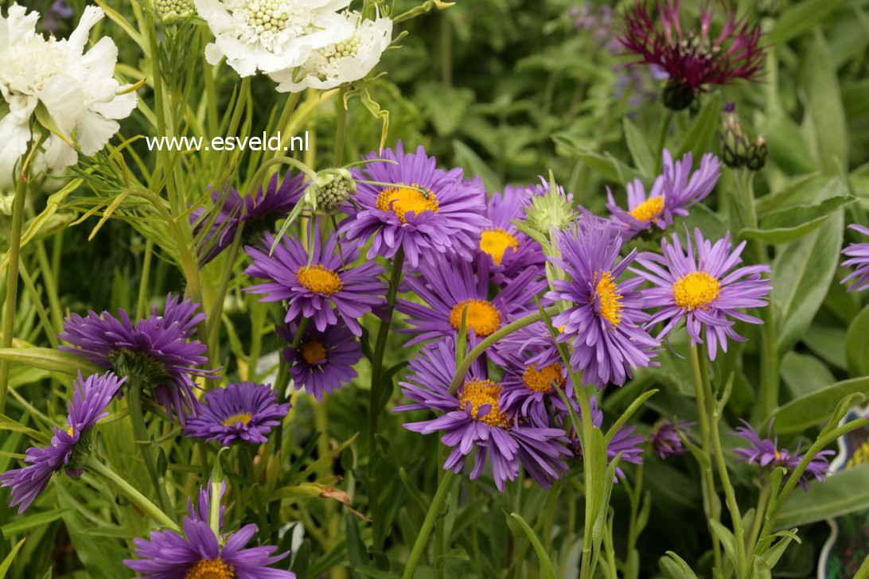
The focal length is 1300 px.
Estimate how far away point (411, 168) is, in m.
0.384
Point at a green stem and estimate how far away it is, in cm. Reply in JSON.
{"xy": [707, 452], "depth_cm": 39.0}
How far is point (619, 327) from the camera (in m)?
0.337
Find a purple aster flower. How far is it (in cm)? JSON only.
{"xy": [480, 420], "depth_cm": 34.8}
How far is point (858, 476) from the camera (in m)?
0.447
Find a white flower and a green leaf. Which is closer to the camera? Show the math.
White flower: at (340, 57), depth: about 35.6 cm
Green leaf: at (804, 279), depth: about 49.8 cm
Depths: 35.6 < 49.8
Closer to the camera: white flower
